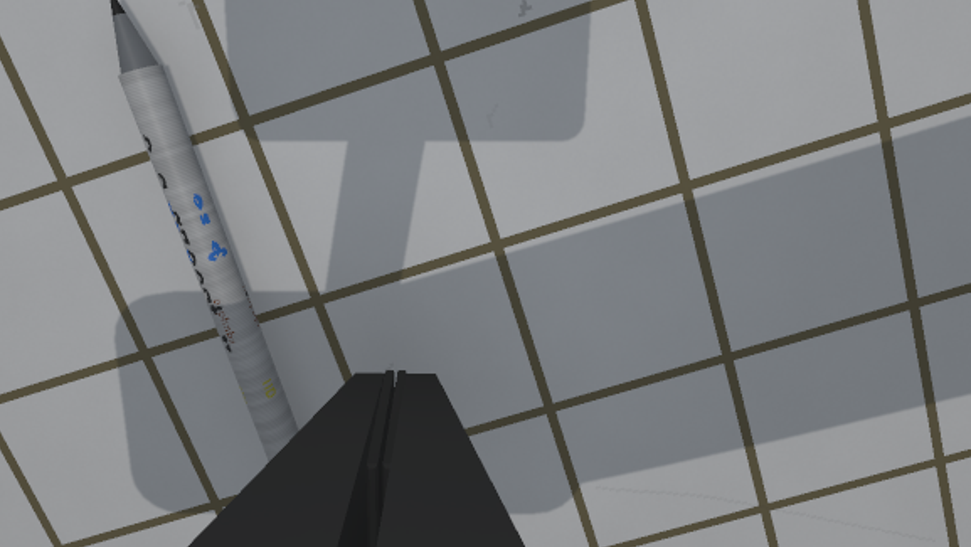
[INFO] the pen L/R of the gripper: left
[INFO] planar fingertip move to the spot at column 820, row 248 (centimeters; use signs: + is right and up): (9, 3)
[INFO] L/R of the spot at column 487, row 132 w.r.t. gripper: right
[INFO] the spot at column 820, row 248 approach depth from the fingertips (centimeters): 1
